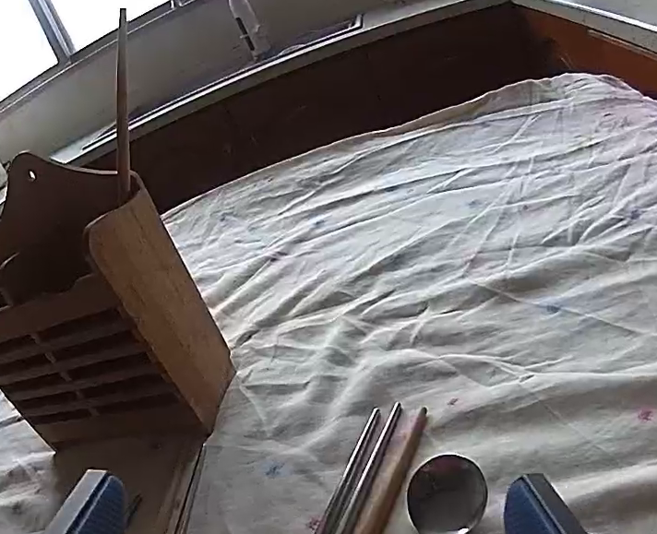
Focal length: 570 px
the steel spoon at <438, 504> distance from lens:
21.3 cm
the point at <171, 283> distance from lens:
31.7 cm
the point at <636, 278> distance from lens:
28.5 cm
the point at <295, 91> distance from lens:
128.2 cm
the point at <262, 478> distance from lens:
27.0 cm
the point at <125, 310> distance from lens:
27.6 cm
